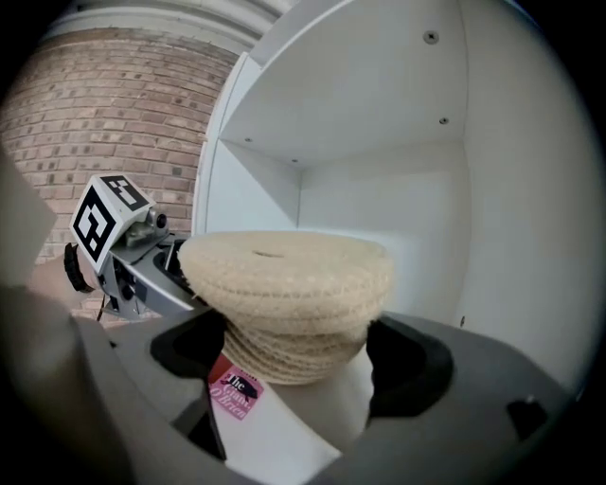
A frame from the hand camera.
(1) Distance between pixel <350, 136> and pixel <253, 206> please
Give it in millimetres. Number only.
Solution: 247
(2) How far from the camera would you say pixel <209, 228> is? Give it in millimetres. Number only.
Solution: 258
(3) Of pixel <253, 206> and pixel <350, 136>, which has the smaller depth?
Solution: pixel <350, 136>
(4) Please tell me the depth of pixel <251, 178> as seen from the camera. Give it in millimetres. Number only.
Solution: 302
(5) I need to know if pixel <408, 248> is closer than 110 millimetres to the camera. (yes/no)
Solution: No
